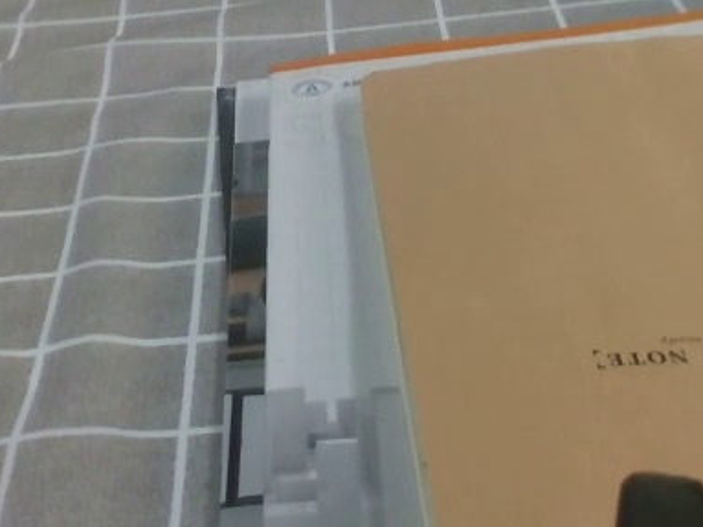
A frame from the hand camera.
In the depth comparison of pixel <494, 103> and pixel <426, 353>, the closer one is pixel <426, 353>.
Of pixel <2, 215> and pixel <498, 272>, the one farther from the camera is pixel <2, 215>.
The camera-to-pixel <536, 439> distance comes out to 25 centimeters.
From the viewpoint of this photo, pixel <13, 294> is 36 centimeters away.
